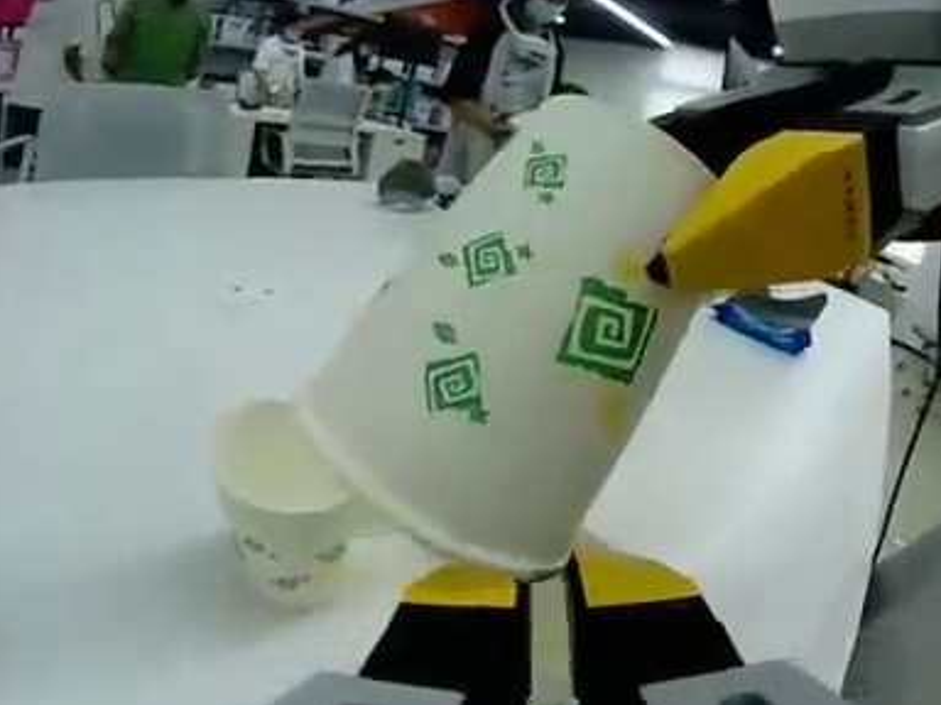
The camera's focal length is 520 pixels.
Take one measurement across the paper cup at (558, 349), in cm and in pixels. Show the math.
True span ≈ 4.9 cm
Opposite edges: (426, 250), (640, 410)
Apparent span = √((640 - 426)² + (410 - 250)²) = 267 px
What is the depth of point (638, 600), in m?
0.079
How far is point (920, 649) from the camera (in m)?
0.228
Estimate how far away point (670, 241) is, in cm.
8.7
